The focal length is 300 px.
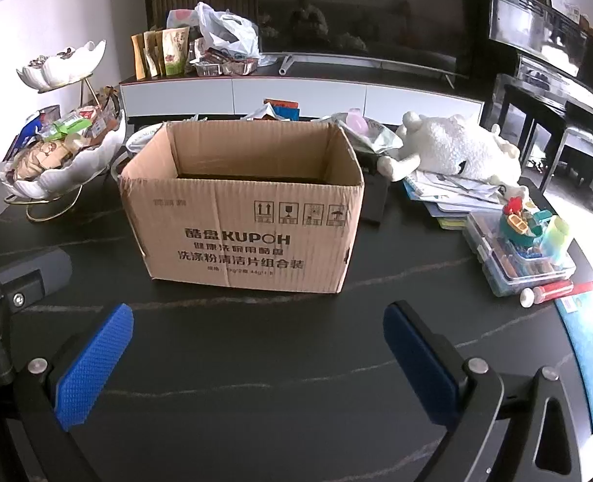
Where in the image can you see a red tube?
(546, 292)

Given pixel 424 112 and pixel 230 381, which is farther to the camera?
pixel 424 112

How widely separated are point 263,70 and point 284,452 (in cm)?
150.9

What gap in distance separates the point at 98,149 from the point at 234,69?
108.5cm

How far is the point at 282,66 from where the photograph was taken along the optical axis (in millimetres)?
1294

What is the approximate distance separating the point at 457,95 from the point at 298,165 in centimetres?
133.6

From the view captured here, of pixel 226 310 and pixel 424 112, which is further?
pixel 424 112

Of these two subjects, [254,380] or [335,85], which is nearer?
[254,380]

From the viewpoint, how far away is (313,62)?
144.6 cm

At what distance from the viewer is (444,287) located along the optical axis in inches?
14.20

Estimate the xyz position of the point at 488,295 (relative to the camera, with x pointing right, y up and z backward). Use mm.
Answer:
(267, -80, -347)

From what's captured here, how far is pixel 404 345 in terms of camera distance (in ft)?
0.313

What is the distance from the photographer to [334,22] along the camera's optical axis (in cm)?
125.7

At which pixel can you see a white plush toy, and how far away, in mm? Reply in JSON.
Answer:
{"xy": [457, 152], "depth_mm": 456}

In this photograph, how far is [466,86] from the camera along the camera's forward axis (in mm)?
1365

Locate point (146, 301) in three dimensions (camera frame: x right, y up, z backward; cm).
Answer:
(-17.8, -7.6, -32.3)

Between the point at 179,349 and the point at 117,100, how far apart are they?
1.530 feet

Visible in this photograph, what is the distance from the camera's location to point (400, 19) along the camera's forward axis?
1.205 metres

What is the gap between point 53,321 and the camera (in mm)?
276
